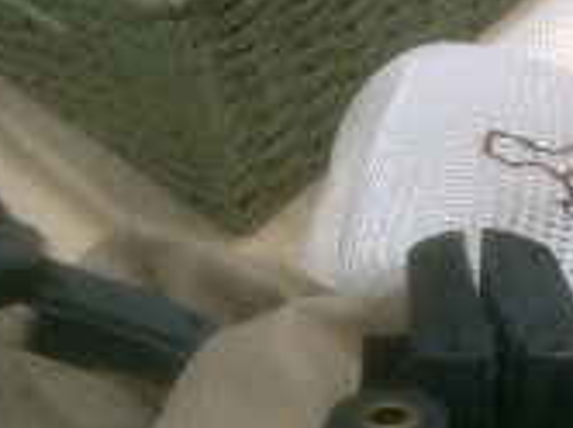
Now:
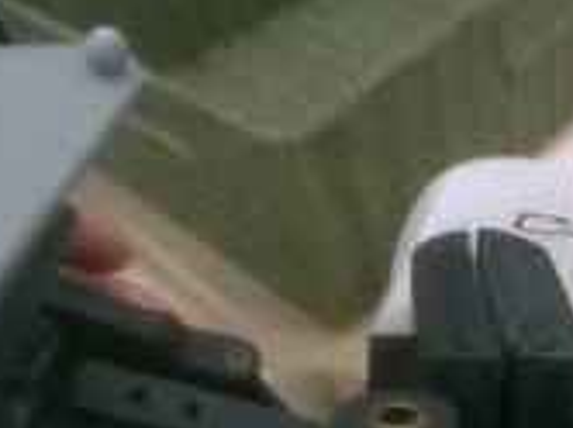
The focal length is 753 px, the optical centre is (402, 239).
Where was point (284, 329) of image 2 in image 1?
[180, 232]
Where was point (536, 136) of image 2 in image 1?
[467, 27]
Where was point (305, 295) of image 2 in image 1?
[200, 194]
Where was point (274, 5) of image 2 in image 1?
out of view
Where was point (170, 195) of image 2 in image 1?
[50, 83]
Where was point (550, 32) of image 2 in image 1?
out of view
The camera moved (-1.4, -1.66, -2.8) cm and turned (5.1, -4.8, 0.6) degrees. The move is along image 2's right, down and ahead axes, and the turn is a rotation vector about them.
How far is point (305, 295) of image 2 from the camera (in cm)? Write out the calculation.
Match in image 1: (200, 194)
Lens distortion: small
With the camera's turn undone = (200, 194) rotated by (-5.1, 4.8, -0.6) degrees = (266, 263)
Disparity in x = 266 - 305 = -39 px
Pixels from centre = 266 - 402 = -136 px
Depth = (focal length * move right - pixels from centre * move ahead) / disparity = (753 * (-1.4) - (-136) * (-2.8)) / (-39) = (-1054.2 - 380.8) / (-39) = -1435 / (-39) = 36.8 cm
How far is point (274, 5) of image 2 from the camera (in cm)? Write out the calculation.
Match in image 1: out of view, so can't triangulate
Depth: about 56.3 cm
